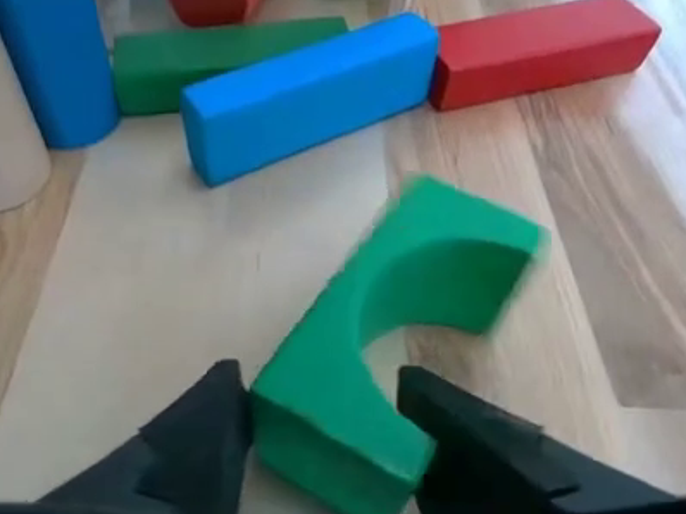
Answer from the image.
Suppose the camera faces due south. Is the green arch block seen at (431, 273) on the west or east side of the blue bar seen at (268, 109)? West
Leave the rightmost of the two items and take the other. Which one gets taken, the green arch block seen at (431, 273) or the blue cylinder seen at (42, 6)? The blue cylinder
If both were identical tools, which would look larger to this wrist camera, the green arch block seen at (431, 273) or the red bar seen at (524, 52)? The green arch block
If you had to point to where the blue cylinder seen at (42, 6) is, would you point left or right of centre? Left
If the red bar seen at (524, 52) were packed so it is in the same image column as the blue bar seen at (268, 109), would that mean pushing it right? No
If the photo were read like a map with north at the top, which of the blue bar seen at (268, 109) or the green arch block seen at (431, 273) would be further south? The green arch block
